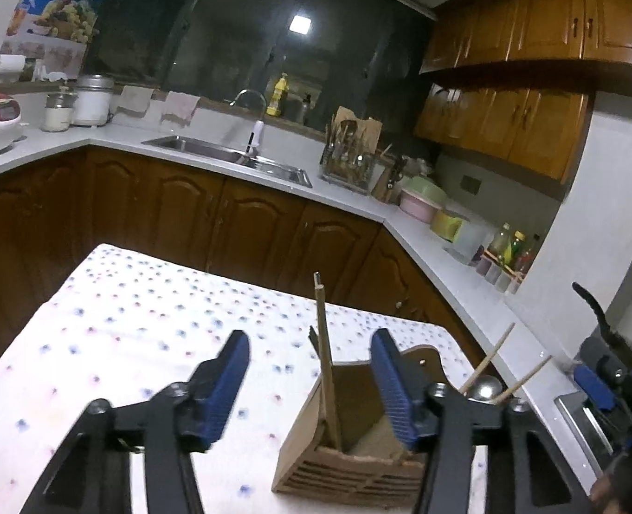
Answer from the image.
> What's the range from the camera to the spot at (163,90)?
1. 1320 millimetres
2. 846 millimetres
1.
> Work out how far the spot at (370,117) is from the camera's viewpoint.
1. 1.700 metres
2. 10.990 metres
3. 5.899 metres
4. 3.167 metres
1.
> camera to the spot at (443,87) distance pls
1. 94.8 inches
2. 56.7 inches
2.
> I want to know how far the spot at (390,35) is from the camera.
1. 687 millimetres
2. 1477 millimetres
2.
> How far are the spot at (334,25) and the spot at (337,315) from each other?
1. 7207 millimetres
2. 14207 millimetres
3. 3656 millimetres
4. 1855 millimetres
4.
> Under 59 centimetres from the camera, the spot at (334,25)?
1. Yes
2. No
2.
